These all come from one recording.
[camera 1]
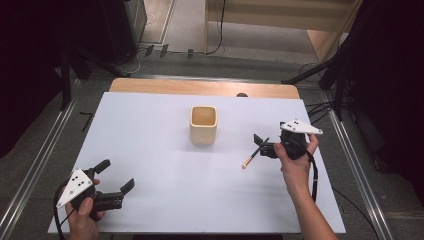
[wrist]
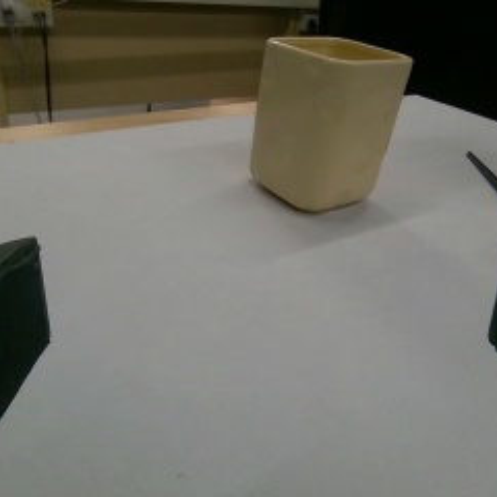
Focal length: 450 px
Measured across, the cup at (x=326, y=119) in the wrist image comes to 0.102 m.
